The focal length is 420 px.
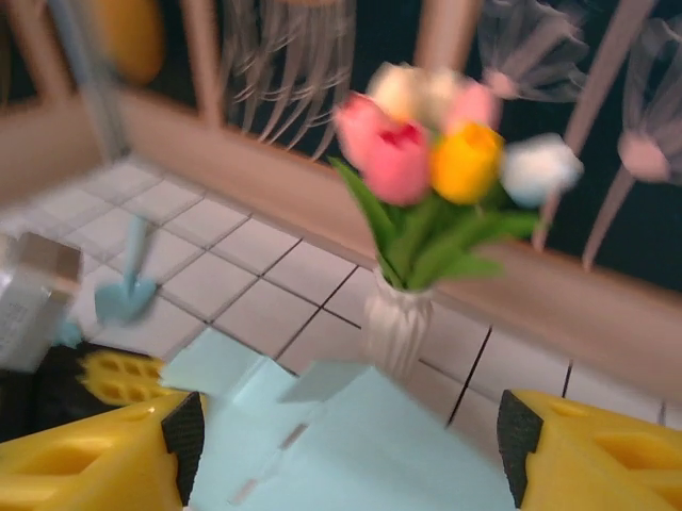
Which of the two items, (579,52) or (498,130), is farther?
(498,130)

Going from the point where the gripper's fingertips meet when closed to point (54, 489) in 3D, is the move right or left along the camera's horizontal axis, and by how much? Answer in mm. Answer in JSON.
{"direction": "left", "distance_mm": 42}

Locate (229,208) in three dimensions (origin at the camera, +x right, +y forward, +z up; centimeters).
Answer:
(-18.3, 69.4, 8.6)

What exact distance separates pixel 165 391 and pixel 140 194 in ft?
1.899

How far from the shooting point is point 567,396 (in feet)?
1.554

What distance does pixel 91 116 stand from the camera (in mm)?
771

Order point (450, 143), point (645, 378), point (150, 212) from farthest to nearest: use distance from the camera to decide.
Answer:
point (150, 212) → point (645, 378) → point (450, 143)

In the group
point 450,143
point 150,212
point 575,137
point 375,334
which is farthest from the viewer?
point 150,212

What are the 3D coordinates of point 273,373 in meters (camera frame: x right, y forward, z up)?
(-0.038, 0.239, -0.064)

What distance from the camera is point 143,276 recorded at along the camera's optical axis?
565 mm

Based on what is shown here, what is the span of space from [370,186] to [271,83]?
0.409 meters

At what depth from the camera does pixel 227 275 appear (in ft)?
1.900

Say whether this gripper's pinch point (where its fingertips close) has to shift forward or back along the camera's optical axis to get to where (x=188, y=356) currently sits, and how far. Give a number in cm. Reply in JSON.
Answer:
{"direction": "forward", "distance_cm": 13.0}

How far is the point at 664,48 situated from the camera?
34.3 centimetres

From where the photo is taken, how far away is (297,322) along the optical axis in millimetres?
527

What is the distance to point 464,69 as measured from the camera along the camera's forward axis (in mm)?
432

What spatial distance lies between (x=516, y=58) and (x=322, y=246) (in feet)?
1.161

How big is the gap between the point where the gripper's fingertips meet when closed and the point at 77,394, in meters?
0.147

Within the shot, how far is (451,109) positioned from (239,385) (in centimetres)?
22.5

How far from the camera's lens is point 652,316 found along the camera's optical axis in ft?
1.517

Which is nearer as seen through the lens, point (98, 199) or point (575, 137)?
point (575, 137)

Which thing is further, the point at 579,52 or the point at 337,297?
the point at 337,297

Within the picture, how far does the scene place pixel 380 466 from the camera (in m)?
0.232

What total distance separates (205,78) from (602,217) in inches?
22.23

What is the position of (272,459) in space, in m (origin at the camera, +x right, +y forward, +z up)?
(-0.039, 0.241, -0.115)

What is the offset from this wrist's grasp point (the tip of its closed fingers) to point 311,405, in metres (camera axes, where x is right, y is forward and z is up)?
(-0.018, 0.145, -0.048)

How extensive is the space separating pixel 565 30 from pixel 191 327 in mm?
497
